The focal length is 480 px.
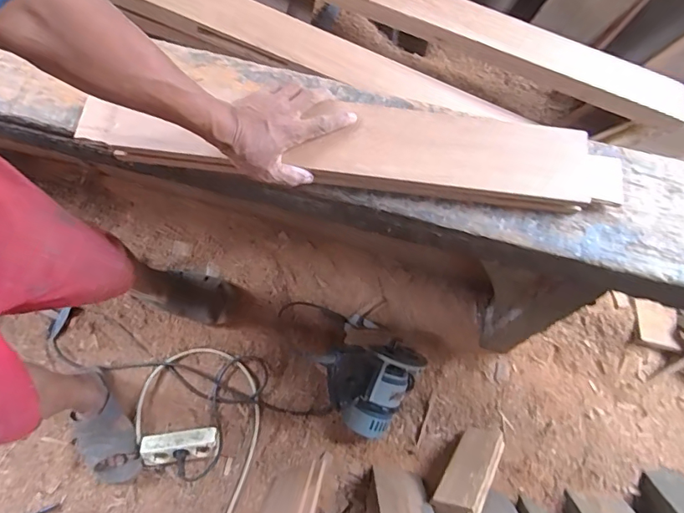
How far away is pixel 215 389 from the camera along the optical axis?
3.651 ft

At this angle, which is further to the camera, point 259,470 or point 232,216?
point 232,216

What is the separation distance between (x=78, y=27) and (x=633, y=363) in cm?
118.1

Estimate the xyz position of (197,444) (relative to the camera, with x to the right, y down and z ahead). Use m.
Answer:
(-0.307, 0.402, 1.012)

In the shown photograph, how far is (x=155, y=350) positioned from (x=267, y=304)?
0.940 ft

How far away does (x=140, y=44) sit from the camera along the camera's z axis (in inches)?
16.80

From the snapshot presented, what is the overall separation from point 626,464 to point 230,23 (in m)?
1.185

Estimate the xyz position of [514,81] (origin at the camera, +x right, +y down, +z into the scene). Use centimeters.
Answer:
(38.0, -38.6, 104.7)

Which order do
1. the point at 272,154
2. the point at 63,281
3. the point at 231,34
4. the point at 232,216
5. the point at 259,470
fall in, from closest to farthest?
the point at 272,154, the point at 63,281, the point at 231,34, the point at 259,470, the point at 232,216

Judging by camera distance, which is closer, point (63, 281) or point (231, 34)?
point (63, 281)

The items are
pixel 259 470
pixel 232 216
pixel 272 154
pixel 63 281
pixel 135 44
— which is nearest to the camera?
pixel 135 44

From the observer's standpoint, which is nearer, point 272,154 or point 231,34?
point 272,154

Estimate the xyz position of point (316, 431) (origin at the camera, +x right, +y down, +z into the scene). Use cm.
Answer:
(-5.8, 39.8, 107.9)

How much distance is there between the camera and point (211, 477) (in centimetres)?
103.8

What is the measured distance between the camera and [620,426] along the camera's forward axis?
105.1 centimetres

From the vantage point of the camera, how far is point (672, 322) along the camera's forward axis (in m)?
1.072

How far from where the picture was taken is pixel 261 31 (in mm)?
842

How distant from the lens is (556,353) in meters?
1.094

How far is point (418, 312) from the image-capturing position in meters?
1.147

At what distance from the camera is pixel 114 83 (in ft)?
1.421

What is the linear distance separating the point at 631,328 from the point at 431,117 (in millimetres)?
752

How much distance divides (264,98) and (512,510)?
2.921 ft

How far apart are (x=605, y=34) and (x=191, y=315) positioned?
1050 mm
